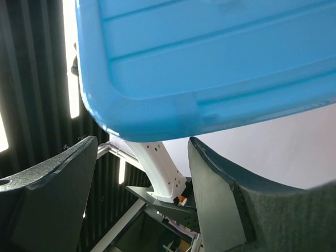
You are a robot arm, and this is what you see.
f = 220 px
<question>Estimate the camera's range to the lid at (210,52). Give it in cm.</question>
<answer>13.5</answer>
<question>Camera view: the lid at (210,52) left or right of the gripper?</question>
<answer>right</answer>
